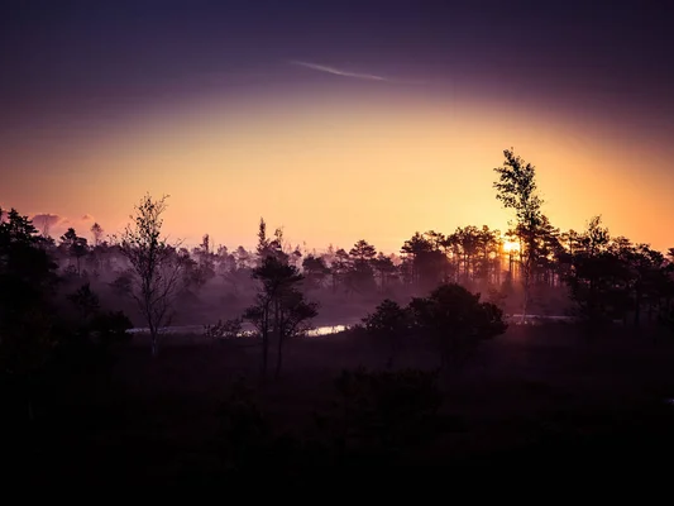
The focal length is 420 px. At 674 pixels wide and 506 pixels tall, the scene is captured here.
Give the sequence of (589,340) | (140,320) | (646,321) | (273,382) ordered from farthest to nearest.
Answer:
(140,320) > (646,321) > (589,340) > (273,382)

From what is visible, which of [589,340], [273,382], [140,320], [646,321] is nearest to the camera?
[273,382]

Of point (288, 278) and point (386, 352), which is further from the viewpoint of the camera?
point (386, 352)

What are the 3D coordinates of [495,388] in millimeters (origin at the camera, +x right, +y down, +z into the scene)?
(13559, 11656, 35806)

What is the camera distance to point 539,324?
56.0 meters

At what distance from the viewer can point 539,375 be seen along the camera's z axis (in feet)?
133

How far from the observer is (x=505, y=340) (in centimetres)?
4979

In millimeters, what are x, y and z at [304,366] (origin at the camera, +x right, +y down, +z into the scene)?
(-3493, 12088, 44939)

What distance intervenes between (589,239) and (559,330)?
1210cm

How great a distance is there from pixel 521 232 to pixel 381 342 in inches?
875

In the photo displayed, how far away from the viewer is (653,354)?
44.4 meters

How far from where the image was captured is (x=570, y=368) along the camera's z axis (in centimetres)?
4214

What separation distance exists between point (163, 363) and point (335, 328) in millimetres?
39919

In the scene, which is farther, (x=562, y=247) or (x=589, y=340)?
(x=562, y=247)

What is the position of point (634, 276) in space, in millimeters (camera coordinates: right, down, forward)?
(37479, 2957, 52374)

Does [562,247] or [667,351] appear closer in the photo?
[667,351]

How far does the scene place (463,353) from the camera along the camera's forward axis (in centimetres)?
3859

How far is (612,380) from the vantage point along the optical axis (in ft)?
125

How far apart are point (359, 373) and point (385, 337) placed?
22.9 metres

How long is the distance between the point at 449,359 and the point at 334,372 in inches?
450

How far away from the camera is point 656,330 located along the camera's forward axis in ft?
169

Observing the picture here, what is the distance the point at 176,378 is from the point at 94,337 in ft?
26.1

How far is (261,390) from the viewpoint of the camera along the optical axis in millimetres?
36427
